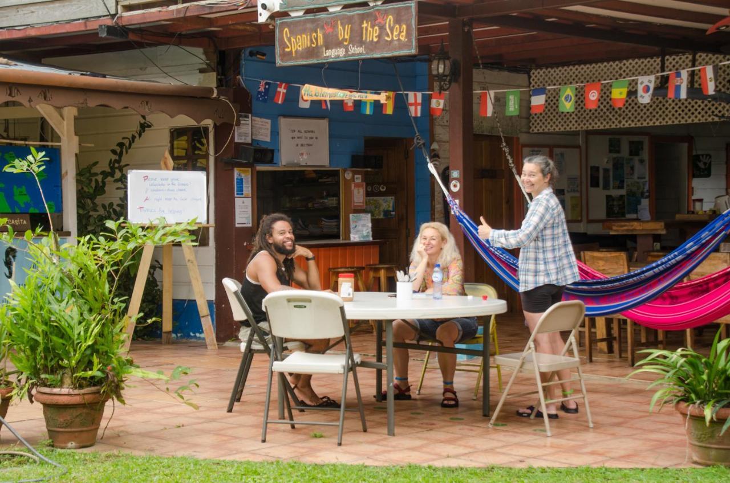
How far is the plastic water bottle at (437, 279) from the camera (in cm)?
591.0
